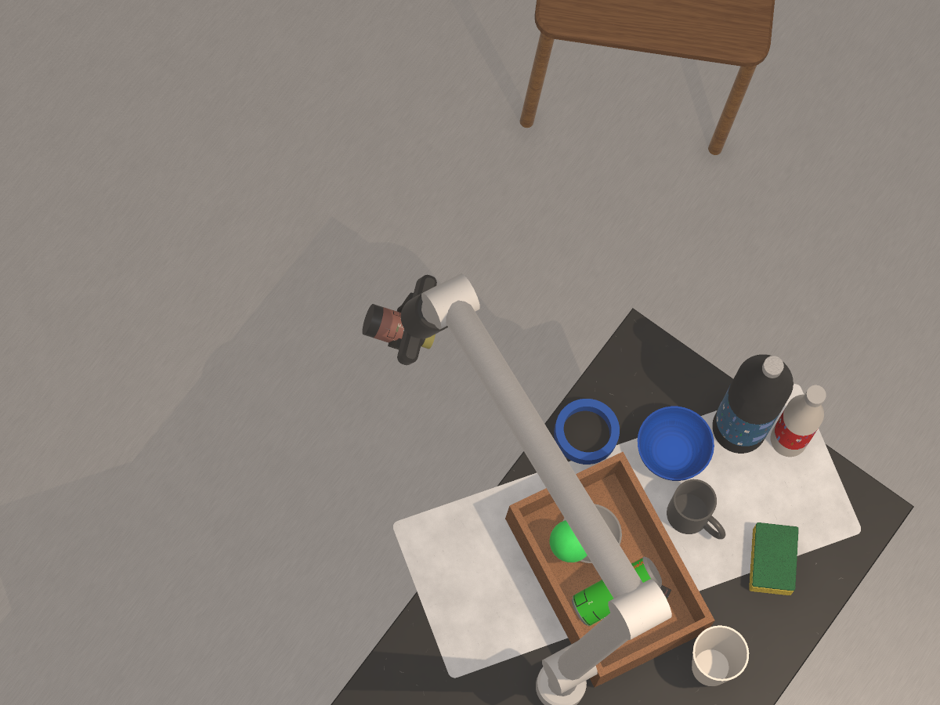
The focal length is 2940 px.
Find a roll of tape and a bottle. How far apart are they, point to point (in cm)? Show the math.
Roll of tape: at (593, 408), depth ≈ 464.8 cm
Bottle: at (799, 422), depth ≈ 452.3 cm
Difference in the image plane ≈ 31.3 cm
Depth difference = 464.8 − 452.3 = 12.5 cm
Total distance = √(difference in the image plane² + depth difference²) = √(31.3² + 12.5²) = 33.7 cm
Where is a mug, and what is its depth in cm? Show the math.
Location: (694, 509)
Edge pixels: (694, 532), (702, 481)
Apparent size = √((702 − 694)² + (532 − 481)²) = 52 px
True size ≈ 8.2 cm
Distance = focal length × true size ÷ apparent size = 2940 × 8.2 ÷ 52 = 463.6 cm
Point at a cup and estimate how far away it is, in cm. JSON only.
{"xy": [719, 656], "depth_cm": 454.9}
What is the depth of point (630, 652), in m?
4.541
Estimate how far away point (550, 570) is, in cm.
449.8
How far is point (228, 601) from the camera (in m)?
5.484
